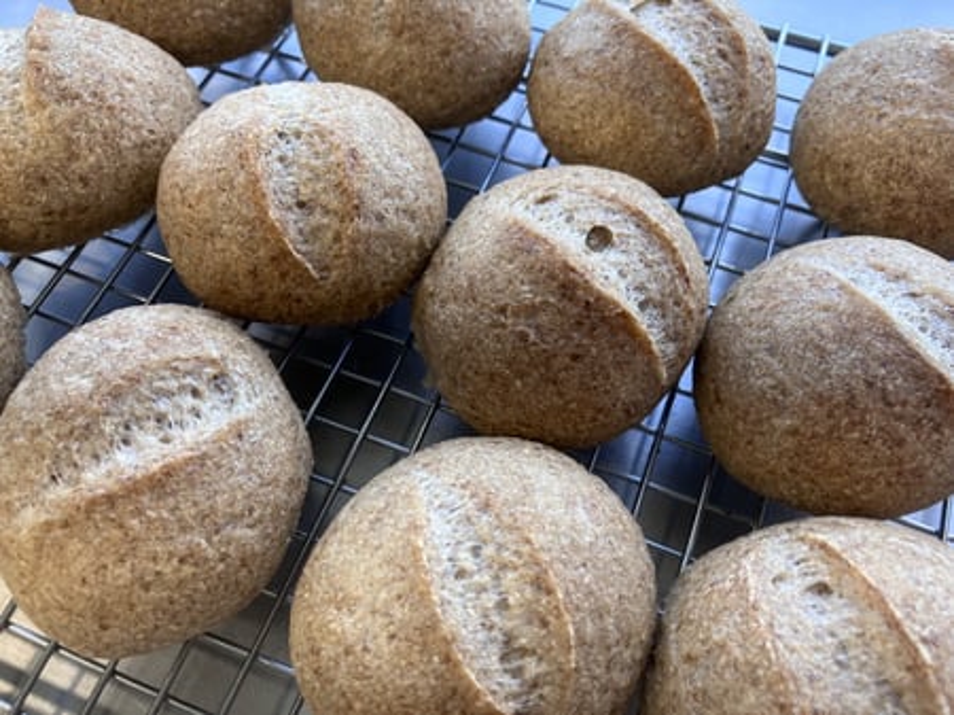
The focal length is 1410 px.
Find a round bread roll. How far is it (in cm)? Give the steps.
Pixel: (562, 306)
Endpoints: (437, 385), (685, 228)
Apparent size = √((685 − 437)² + (385 − 228)²) = 294 px
True size ≈ 7.5 cm
Depth = focal length × true size / apparent size = 1410 × 7.5 / 294 = 36.0 cm
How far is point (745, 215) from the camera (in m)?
0.454
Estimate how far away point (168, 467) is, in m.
0.331
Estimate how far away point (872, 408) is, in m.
0.346
